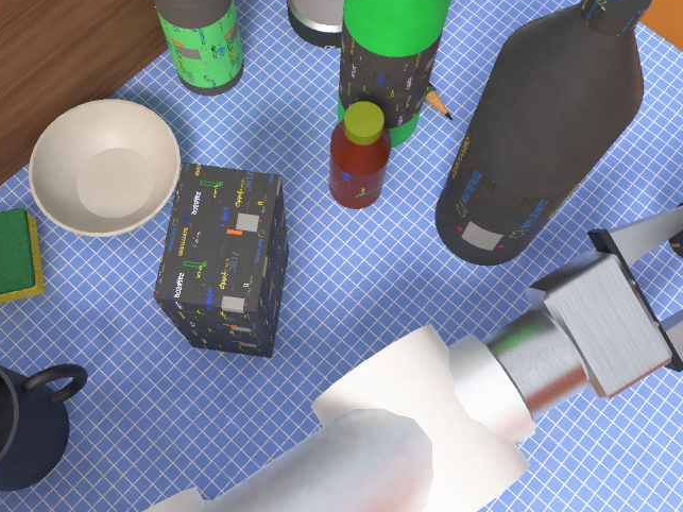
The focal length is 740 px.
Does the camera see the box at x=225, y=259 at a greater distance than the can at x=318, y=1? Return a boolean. False
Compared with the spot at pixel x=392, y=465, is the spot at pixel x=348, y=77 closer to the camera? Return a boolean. False
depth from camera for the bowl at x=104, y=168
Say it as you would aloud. Sixty-six centimetres.
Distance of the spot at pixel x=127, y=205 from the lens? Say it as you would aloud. Sixty-five centimetres.
